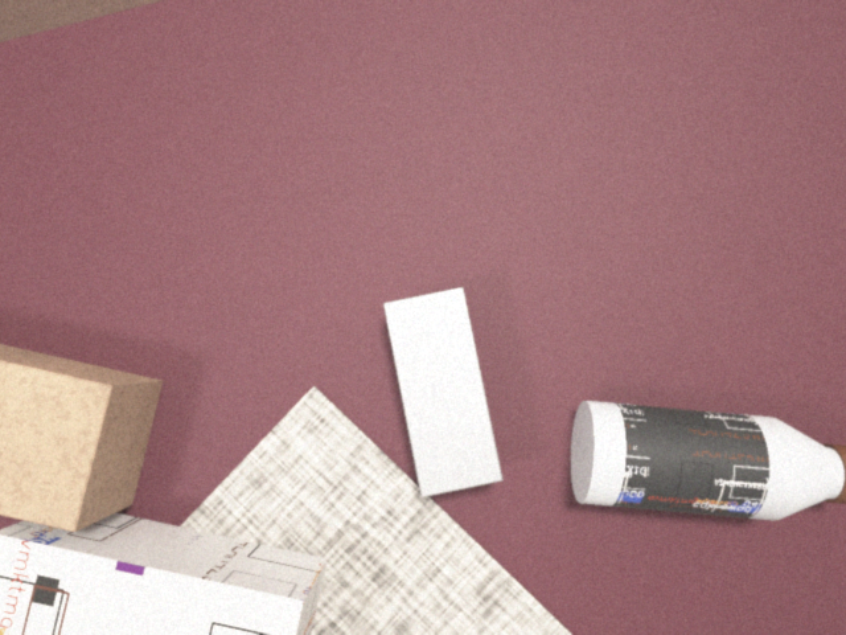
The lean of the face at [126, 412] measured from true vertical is 0°.
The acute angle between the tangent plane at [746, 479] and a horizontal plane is 7°.
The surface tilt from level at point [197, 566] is 90°.
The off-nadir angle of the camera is 4°.
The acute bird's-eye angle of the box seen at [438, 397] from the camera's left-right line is 79°.
